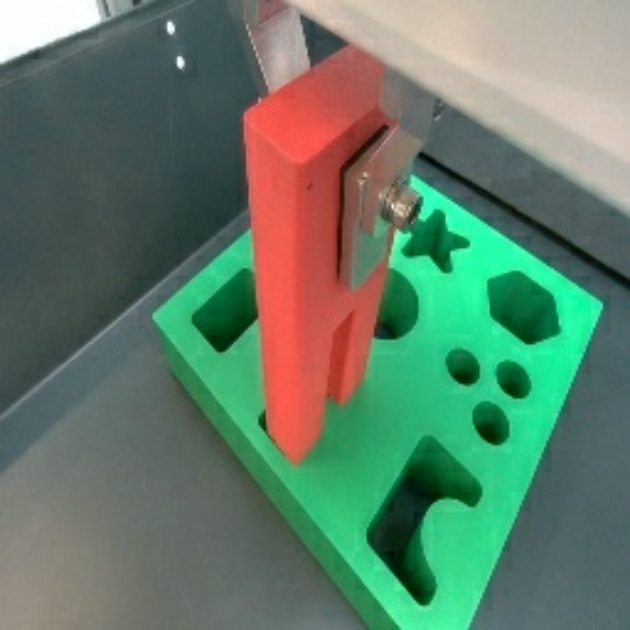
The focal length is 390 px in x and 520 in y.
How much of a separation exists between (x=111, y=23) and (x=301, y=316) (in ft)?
0.787

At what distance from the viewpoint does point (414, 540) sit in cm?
20.8

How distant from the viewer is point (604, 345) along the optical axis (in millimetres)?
315

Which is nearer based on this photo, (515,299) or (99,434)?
(99,434)

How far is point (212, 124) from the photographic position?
336mm

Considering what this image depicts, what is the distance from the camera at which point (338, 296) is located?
154 mm

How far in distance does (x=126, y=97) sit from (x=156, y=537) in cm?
23.1

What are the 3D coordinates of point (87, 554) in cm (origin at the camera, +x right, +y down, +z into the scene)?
(-13.4, 11.0, 23.2)

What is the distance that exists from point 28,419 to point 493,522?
0.308 metres

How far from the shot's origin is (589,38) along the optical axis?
0.059 metres

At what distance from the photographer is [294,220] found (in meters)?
0.112

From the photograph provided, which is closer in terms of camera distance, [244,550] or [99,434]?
[244,550]

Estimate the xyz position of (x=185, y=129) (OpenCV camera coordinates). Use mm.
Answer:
(-102, -116, 319)

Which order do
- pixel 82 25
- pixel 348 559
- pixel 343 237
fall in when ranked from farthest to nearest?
1. pixel 82 25
2. pixel 348 559
3. pixel 343 237

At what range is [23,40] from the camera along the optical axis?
0.316 meters

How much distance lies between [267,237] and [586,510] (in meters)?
0.263

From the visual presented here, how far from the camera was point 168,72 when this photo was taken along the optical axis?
0.297 m

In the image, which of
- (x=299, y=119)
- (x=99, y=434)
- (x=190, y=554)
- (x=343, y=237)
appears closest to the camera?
(x=299, y=119)

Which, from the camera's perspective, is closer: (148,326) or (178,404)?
(178,404)

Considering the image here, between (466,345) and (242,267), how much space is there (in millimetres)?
161

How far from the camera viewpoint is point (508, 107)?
0.219 feet

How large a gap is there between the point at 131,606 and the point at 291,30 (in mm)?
238

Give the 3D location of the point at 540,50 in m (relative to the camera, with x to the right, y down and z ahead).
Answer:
(0.038, -0.032, 0.062)
